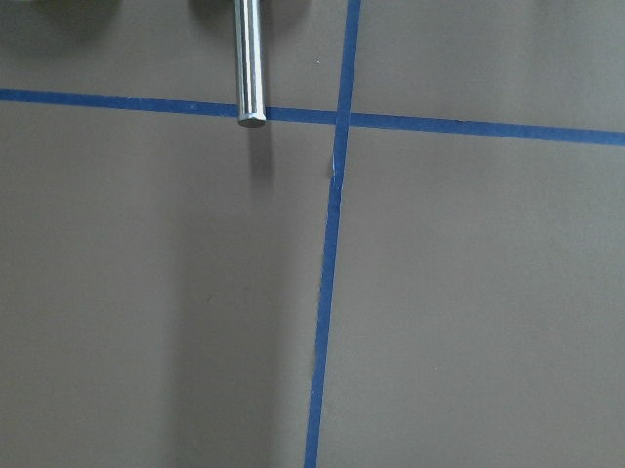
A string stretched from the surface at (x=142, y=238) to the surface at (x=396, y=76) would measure 24 cm.
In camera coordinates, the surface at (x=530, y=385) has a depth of 35 cm.
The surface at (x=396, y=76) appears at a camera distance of 35 cm.
